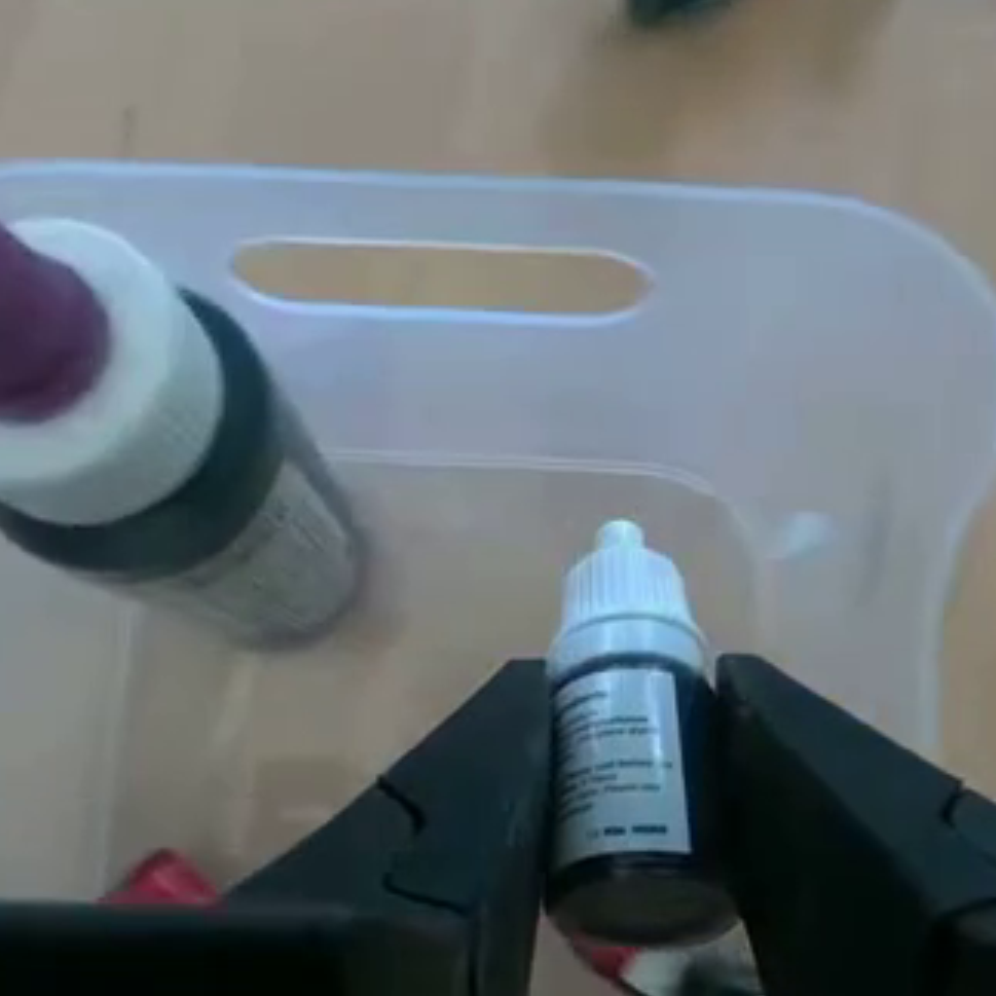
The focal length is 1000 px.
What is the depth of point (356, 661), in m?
0.18
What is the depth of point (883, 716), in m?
0.18
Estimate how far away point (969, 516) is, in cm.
19.3
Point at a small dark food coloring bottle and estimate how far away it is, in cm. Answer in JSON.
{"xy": [639, 895], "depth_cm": 8.9}
